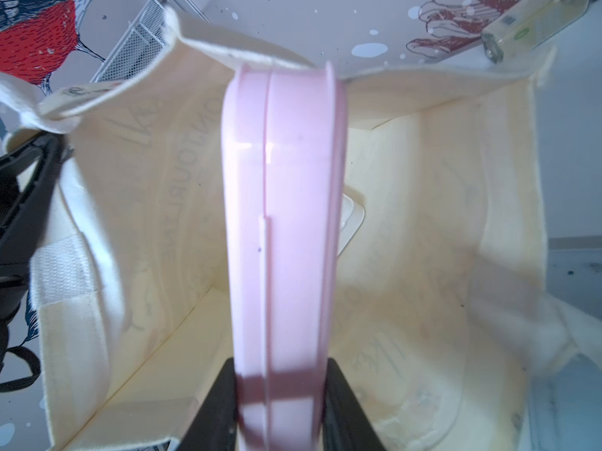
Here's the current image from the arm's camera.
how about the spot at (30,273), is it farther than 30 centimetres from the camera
no
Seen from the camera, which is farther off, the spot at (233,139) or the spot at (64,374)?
the spot at (64,374)
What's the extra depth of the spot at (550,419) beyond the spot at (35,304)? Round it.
5 centimetres
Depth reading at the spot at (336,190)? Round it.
6 centimetres
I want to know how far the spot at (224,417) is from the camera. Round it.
7 centimetres
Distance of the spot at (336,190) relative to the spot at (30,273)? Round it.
21 centimetres
